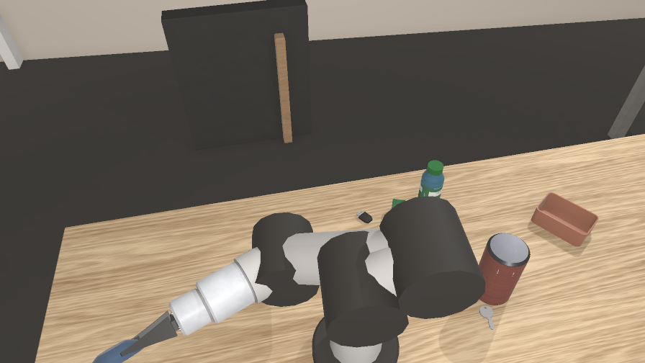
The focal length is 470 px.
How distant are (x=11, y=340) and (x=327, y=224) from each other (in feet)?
5.030

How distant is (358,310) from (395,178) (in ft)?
1.705

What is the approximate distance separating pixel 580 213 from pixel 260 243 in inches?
24.93

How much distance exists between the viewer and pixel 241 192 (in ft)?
7.541

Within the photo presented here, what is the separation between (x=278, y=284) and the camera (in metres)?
0.703

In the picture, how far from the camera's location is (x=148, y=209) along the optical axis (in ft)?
7.306

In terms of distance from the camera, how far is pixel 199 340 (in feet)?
2.504

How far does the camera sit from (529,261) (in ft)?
2.841

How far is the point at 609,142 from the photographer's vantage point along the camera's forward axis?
1.102 m

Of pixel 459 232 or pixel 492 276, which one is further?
pixel 492 276

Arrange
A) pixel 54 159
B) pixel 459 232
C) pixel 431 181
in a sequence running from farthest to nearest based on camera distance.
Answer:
pixel 54 159 > pixel 431 181 > pixel 459 232

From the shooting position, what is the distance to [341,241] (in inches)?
24.04

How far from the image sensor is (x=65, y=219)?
2187mm

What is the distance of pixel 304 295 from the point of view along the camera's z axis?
73.3 centimetres

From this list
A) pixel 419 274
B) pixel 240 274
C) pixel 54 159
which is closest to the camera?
pixel 419 274

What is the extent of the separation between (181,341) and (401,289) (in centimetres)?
41.8

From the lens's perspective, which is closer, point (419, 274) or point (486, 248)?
point (419, 274)

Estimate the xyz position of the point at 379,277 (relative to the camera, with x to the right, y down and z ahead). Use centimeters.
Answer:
(6.9, 11.6, 56.4)

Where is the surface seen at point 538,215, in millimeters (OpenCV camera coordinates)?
(421, 67, 914)

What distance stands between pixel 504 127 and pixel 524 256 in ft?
6.834

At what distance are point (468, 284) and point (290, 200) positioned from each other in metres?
0.514

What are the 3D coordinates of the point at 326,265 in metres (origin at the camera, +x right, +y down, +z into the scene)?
(0.005, 0.109, 0.607)

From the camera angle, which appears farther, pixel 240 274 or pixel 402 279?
pixel 240 274
